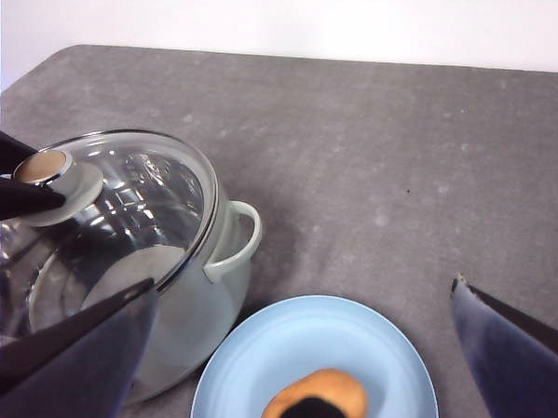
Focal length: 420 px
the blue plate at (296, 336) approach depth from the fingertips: 9 inches.
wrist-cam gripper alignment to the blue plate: 0 inches left; 7 inches down.
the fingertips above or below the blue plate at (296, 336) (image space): Above.
